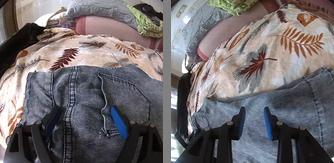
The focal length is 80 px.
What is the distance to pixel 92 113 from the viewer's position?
0.094m

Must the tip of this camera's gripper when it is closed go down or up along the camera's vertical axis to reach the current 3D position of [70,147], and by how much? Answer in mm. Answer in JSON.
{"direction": "down", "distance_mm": 37}

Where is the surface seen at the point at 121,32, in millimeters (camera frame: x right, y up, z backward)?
(310, 404, -465)

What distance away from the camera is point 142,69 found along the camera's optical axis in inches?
8.70

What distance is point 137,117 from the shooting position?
0.096 metres

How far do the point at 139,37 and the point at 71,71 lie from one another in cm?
70.9

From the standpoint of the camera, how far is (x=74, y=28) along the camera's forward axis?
1.764 ft

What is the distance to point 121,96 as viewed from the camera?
0.403 feet

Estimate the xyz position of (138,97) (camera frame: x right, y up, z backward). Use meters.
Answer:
(0.117, -0.032, -0.125)

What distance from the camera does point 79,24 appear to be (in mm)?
491

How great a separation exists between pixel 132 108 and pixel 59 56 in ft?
0.875

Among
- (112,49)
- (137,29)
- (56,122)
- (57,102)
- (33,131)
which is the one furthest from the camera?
(137,29)

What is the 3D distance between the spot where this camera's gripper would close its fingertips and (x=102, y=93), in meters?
0.038

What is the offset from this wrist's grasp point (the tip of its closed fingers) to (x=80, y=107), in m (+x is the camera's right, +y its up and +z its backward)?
(-0.007, 0.008, 0.030)

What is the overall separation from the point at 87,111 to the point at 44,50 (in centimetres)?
28.2

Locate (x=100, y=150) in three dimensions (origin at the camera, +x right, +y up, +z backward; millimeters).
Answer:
(22, -82, -63)

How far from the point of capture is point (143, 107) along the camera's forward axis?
0.360ft

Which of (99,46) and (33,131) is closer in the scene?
(33,131)

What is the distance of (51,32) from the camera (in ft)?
1.634

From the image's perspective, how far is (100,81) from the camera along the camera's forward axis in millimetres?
130

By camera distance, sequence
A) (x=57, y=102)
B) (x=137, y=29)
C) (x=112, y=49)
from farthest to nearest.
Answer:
(x=137, y=29) > (x=112, y=49) > (x=57, y=102)

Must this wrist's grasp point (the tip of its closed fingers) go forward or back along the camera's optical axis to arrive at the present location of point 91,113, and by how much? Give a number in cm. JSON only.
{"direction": "back", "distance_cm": 3.5}

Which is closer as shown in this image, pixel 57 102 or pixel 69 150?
pixel 69 150

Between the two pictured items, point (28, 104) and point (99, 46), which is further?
point (99, 46)

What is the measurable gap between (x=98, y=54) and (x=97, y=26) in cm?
39.5

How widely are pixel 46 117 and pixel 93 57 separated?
0.752 ft

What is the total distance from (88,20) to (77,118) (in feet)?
2.125
